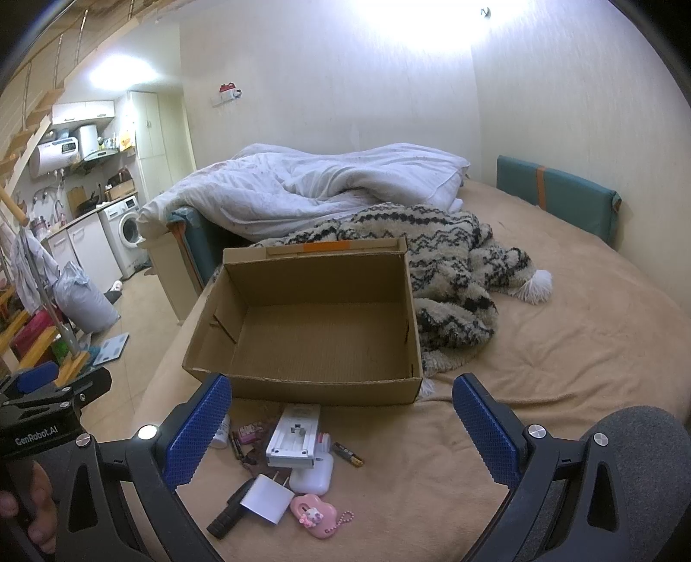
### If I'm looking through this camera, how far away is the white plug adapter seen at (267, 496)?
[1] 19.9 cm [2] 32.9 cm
1

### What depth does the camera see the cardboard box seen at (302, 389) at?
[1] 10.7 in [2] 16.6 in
1

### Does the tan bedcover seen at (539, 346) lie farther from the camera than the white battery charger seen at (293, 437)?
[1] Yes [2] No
1

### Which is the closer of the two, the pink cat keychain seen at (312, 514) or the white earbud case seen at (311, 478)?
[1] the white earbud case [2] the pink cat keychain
2

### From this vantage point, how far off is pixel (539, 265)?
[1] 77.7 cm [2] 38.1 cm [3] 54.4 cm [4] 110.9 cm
3

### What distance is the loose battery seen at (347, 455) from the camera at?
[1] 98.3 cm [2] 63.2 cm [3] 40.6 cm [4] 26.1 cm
4

